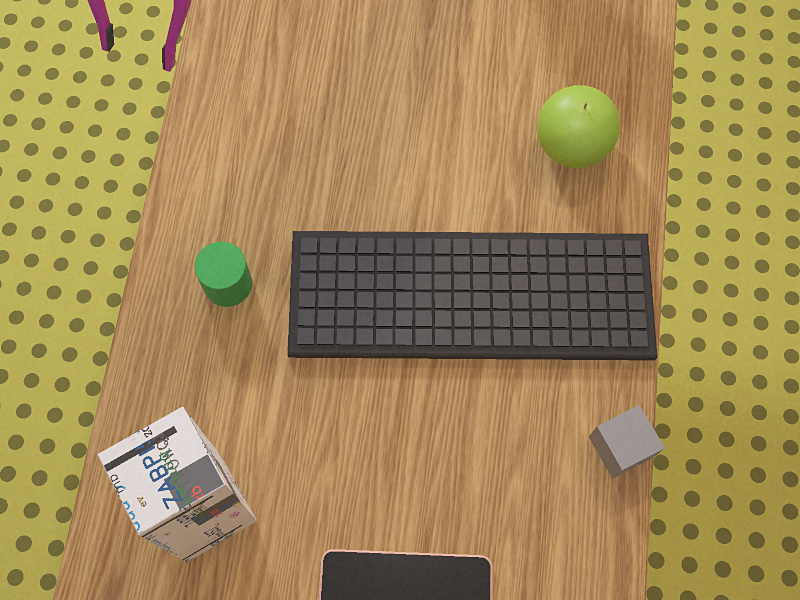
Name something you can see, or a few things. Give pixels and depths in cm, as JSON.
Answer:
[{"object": "box", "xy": [176, 487], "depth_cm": 80.4}, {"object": "cube", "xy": [626, 441], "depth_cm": 97.5}]

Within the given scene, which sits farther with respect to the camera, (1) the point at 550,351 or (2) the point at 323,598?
(1) the point at 550,351

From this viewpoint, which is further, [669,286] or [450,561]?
[669,286]

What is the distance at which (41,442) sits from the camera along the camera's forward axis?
196.2 centimetres

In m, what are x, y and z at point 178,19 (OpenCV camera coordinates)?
(-0.170, -0.216, 0.823)

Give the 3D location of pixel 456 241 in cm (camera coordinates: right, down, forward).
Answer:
(5.6, -5.8, 107.0)

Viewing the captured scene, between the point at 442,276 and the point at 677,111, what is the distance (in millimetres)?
1310

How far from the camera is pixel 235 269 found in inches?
40.17

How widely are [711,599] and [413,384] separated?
1.09 meters

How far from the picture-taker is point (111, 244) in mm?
2093

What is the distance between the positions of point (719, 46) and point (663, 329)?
0.65 meters

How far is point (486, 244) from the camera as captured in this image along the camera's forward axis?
1069 millimetres

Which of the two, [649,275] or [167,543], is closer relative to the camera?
[167,543]

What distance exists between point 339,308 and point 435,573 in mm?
268

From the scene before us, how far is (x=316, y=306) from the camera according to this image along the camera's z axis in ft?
3.44

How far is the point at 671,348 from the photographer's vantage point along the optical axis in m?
2.03

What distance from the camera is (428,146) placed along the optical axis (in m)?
1.12

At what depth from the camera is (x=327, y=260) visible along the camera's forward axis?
1.06 meters
